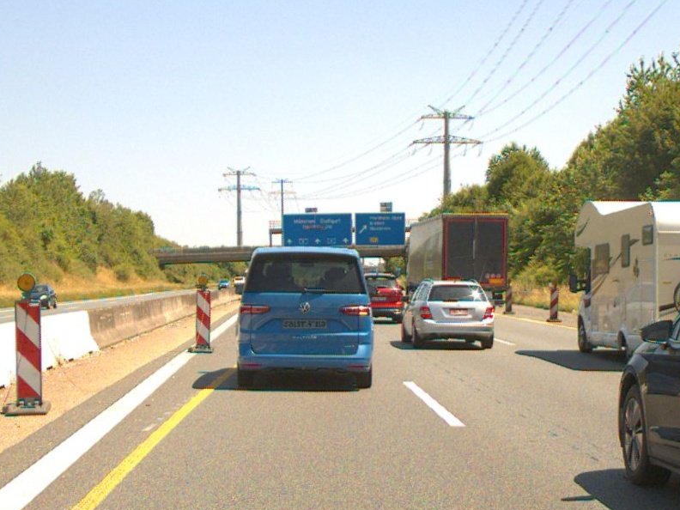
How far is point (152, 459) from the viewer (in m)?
11.3

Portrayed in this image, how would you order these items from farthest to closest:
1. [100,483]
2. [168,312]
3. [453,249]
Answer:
[453,249], [168,312], [100,483]

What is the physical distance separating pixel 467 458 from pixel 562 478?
128 cm

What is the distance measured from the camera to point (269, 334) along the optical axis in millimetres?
18336

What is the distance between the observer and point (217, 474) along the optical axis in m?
10.8

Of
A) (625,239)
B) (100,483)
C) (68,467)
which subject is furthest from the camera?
(625,239)

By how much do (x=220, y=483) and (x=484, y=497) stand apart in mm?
1931

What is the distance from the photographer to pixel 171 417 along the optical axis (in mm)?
14703

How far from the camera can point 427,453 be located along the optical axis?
11934mm

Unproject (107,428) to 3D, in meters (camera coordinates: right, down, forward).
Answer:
(-2.30, 1.63, 13.70)

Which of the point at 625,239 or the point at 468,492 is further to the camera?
the point at 625,239

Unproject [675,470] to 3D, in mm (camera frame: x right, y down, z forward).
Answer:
(2401, 1470, 9932)

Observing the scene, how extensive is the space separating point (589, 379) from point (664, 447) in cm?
1125

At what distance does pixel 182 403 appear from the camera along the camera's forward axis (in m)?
16.4

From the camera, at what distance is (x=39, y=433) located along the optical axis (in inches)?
518

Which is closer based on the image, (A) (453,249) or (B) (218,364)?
(B) (218,364)

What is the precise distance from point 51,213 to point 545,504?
7849 millimetres

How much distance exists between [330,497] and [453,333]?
66.1 ft

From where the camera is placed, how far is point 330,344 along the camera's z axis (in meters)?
18.4

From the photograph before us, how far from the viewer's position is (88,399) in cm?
1646

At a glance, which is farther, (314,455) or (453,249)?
(453,249)

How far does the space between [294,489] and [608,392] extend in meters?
9.61

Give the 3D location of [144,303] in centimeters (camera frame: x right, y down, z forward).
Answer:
(-550, 130, 3888)
